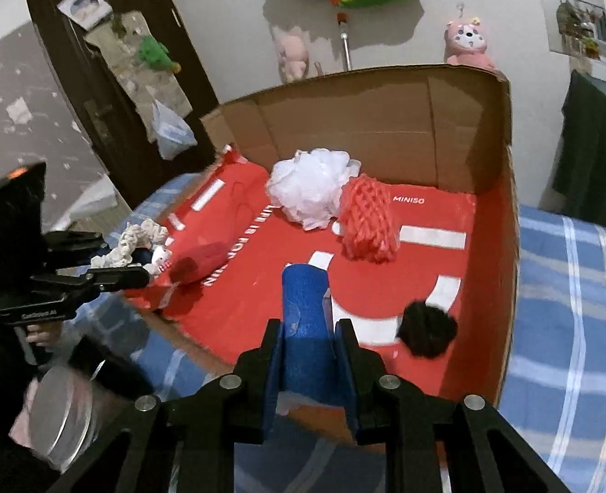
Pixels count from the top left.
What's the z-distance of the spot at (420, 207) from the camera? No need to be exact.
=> 11 inches
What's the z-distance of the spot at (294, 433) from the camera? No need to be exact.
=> 6 inches
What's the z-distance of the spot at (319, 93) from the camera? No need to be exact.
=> 11 inches
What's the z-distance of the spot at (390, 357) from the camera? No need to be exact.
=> 7 inches
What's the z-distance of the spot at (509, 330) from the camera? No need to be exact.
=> 4 inches
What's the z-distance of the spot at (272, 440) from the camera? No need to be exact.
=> 6 inches
